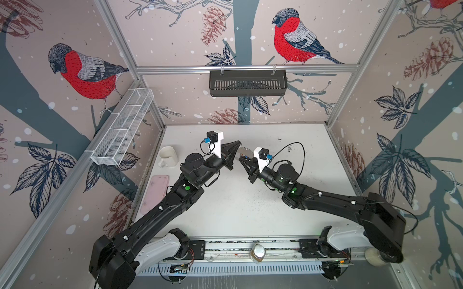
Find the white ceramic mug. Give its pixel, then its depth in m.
(167, 154), 1.012 m
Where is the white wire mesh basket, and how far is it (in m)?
(110, 149), 0.723 m
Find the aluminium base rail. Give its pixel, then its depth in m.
(216, 250), 0.759 m
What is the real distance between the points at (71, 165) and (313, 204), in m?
0.83
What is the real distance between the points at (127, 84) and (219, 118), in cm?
58.4
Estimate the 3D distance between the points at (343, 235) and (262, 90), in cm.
82.9
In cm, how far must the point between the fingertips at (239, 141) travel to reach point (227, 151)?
7.6
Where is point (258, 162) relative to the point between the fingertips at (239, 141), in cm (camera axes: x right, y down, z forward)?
6.9, 7.3, -2.9
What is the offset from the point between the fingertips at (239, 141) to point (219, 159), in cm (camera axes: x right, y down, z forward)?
-6.9, 5.8, -6.1
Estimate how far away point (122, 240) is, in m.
0.41
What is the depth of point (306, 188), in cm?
60.7
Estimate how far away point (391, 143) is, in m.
0.75
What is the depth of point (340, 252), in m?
0.73
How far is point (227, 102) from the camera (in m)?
1.17
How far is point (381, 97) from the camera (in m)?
0.80
